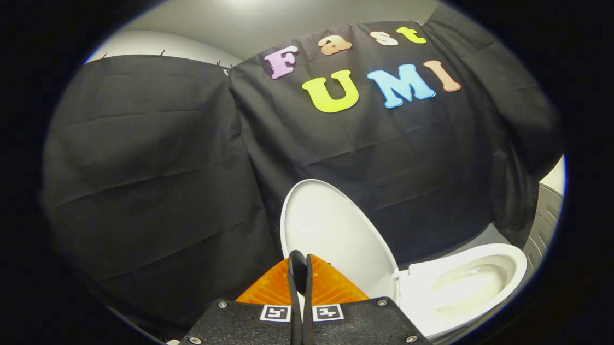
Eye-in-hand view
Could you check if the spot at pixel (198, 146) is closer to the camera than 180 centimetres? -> yes
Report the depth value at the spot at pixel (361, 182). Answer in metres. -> ~0.942 metres
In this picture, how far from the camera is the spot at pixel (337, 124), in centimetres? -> ~94.3 centimetres
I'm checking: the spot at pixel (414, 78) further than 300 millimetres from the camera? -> yes
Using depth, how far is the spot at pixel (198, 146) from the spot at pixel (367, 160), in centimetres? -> ~88.9 centimetres
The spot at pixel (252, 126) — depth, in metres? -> ~1.047 metres
